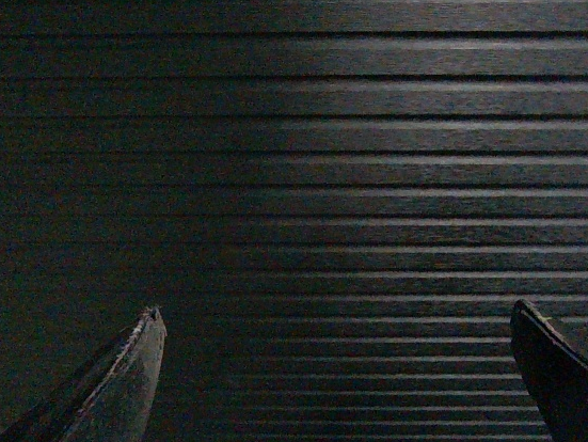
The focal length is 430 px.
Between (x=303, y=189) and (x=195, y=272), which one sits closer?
(x=303, y=189)

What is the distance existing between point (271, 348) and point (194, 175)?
170 millimetres

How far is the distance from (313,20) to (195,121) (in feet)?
0.30

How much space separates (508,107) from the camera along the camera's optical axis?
0.862 ft

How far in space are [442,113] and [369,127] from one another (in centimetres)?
4.5

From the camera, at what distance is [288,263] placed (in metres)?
0.32

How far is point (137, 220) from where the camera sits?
304mm

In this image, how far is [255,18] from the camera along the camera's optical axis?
0.785 ft

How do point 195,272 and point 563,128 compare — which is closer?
point 563,128

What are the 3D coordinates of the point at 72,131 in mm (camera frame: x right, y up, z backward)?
(-141, 57, -274)

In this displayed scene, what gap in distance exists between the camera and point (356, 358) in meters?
0.38

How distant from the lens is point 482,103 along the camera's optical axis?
26.1cm

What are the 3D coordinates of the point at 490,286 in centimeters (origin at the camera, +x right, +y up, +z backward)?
(15.2, -5.1, -33.2)

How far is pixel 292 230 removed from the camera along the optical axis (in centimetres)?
30.8

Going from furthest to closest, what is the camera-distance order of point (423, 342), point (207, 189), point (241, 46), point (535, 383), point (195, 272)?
point (423, 342) → point (195, 272) → point (207, 189) → point (241, 46) → point (535, 383)

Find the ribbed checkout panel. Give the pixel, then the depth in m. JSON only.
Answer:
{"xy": [298, 150], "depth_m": 0.276}

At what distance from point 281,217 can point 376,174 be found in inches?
2.81

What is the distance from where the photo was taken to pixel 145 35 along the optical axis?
245mm
